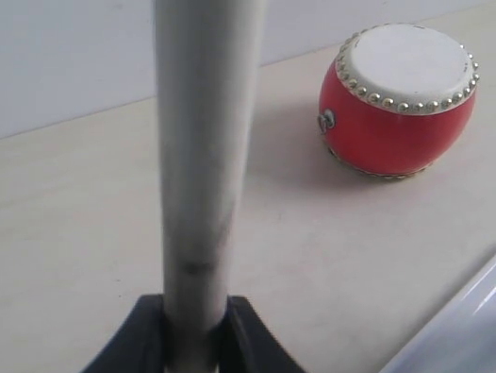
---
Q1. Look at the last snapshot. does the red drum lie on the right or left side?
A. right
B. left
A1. A.

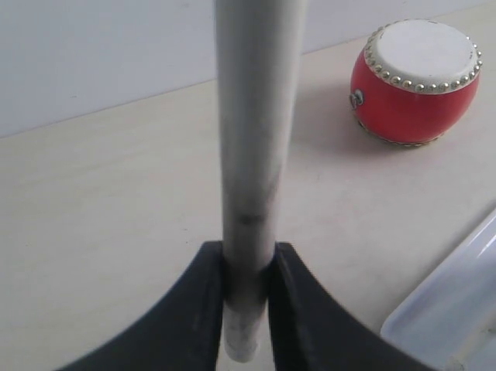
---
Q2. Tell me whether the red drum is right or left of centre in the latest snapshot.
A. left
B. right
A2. B.

